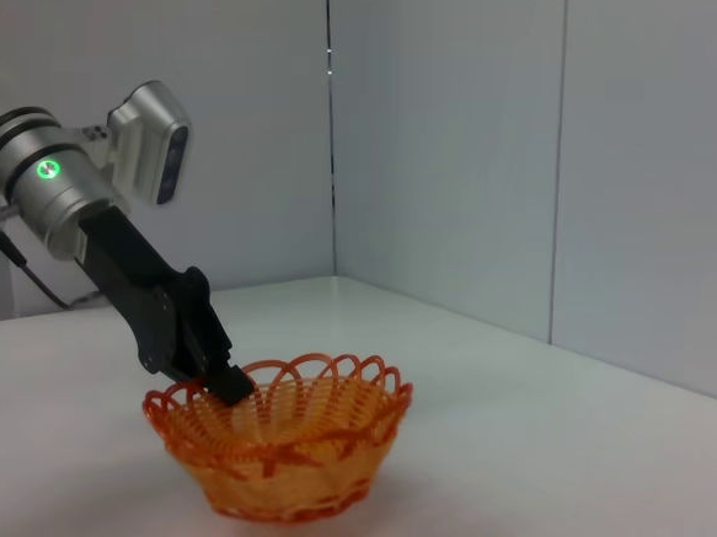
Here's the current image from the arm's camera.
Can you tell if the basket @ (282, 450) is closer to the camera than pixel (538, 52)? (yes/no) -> yes
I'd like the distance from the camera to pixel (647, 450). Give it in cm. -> 48.2 cm
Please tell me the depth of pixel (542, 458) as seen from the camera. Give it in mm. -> 471 mm
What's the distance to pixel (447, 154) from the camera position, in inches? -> 32.4 in
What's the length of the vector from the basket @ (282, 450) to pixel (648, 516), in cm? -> 20.4 cm
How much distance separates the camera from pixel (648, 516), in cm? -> 40.0 cm
